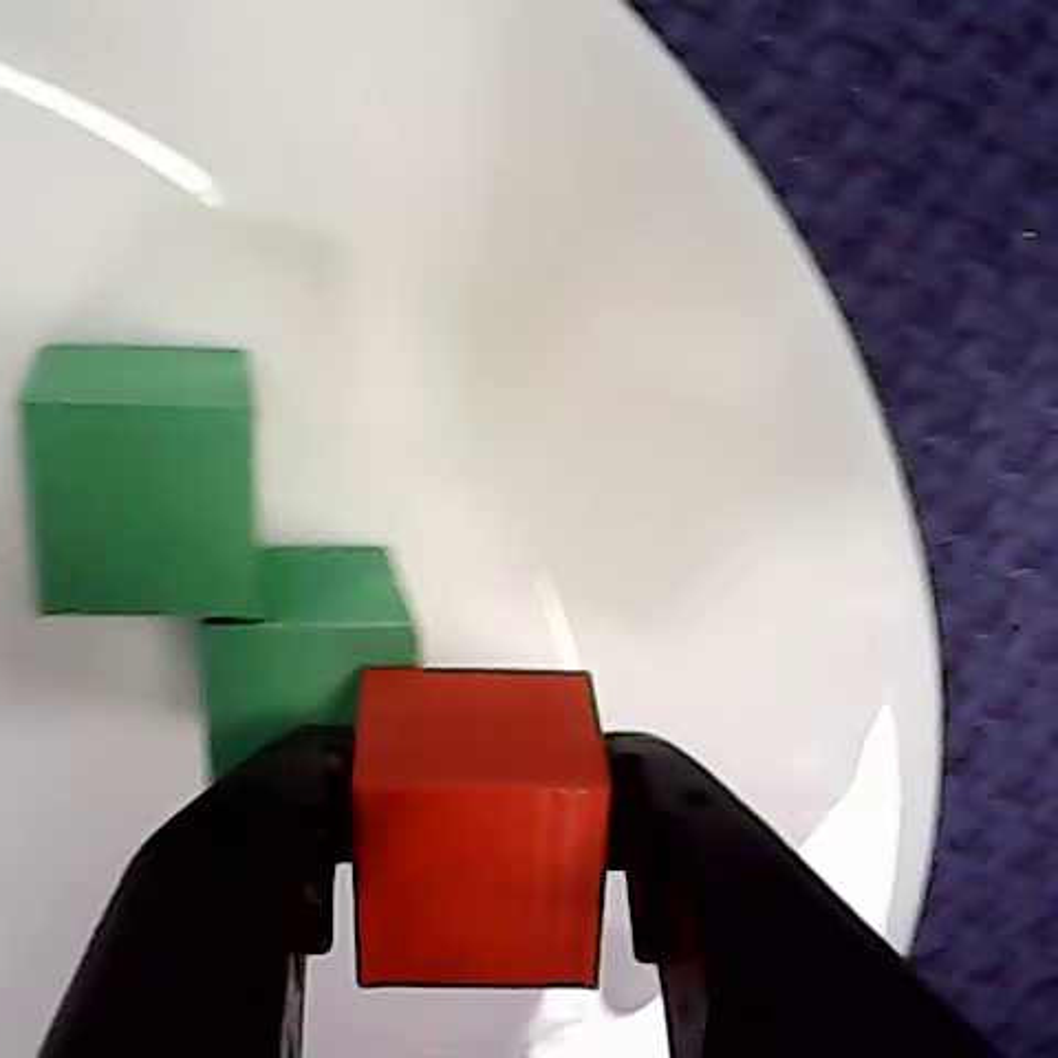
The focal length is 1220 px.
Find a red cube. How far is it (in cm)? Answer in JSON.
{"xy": [481, 825], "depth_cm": 10.6}
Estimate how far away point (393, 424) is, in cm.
13.3
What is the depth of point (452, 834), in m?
0.11
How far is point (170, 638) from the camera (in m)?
0.13
